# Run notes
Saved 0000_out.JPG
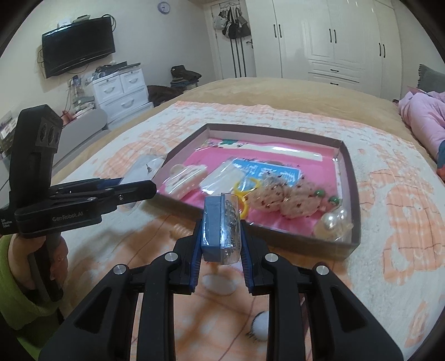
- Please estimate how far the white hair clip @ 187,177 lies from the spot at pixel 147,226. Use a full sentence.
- The estimated distance from the spot at pixel 147,226 to the white hair clip @ 187,177 is 9.2 centimetres.
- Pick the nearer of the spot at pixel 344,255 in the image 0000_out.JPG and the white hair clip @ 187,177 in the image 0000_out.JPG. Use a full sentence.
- In the comparison between the spot at pixel 344,255 in the image 0000_out.JPG and the white hair clip @ 187,177 in the image 0000_out.JPG, the closer to the camera is the spot at pixel 344,255 in the image 0000_out.JPG.
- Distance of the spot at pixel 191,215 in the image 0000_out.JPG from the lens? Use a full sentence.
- From the lens, the spot at pixel 191,215 in the image 0000_out.JPG is about 20.8 centimetres away.
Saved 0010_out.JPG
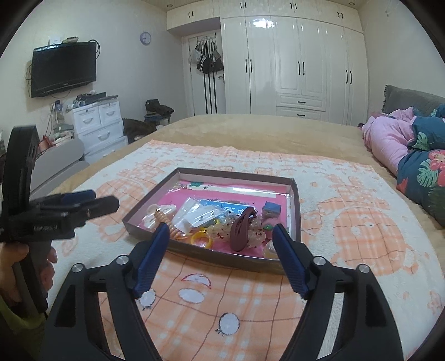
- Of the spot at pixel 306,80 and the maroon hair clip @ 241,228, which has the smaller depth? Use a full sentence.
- Weighing the spot at pixel 306,80 against the maroon hair clip @ 241,228 for camera distance, the nearer is the maroon hair clip @ 241,228.
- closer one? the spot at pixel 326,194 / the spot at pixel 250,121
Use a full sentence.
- Of the spot at pixel 326,194 and the spot at pixel 250,121, the one in front from the camera's view is the spot at pixel 326,194.
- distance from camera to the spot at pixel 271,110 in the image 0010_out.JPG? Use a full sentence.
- The z-distance from the camera to the spot at pixel 271,110 in the image 0010_out.JPG is 236.3 centimetres.
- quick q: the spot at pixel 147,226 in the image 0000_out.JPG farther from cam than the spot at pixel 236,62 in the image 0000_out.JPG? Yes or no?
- no
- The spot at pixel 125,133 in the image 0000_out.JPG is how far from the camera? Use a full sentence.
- The distance from the camera to the spot at pixel 125,133 in the image 0000_out.JPG is 52.1 centimetres.
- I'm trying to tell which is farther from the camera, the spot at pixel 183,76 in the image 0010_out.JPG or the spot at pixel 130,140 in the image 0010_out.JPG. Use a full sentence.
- Between the spot at pixel 183,76 in the image 0010_out.JPG and the spot at pixel 130,140 in the image 0010_out.JPG, the greater distance from the camera belongs to the spot at pixel 183,76 in the image 0010_out.JPG.
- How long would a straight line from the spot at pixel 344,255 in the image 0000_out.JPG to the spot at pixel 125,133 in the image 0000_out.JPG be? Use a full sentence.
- A string stretched from the spot at pixel 344,255 in the image 0000_out.JPG to the spot at pixel 125,133 in the image 0000_out.JPG would measure 65.6 centimetres.
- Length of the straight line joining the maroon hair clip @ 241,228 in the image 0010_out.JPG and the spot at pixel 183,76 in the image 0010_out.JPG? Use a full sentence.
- A straight line from the maroon hair clip @ 241,228 in the image 0010_out.JPG to the spot at pixel 183,76 in the image 0010_out.JPG would be 354.0 centimetres long.
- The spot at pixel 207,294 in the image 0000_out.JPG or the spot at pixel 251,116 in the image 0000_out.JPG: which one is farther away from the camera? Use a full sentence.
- Between the spot at pixel 207,294 in the image 0000_out.JPG and the spot at pixel 251,116 in the image 0000_out.JPG, the more distant from the lens is the spot at pixel 251,116 in the image 0000_out.JPG.
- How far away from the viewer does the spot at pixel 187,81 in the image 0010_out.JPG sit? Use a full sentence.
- The distance from the camera to the spot at pixel 187,81 in the image 0010_out.JPG comes out to 297.6 centimetres.
